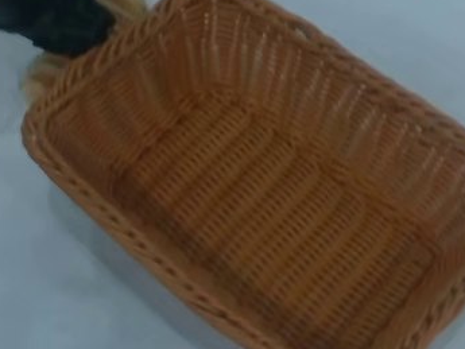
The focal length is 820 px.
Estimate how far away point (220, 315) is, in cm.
48.2
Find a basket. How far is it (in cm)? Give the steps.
Position in the image: (320, 213)
Edge pixels: (107, 43), (453, 316)
Span in the image = sqrt((453 - 107)**2 + (316 - 43)**2) = 441 px
Actual span ~ 29.0 cm
Distance = focal length * actual span / span in the image = 820 * 29.0 / 441 = 53.9 cm
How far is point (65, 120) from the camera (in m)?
0.550
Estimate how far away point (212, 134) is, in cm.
62.5
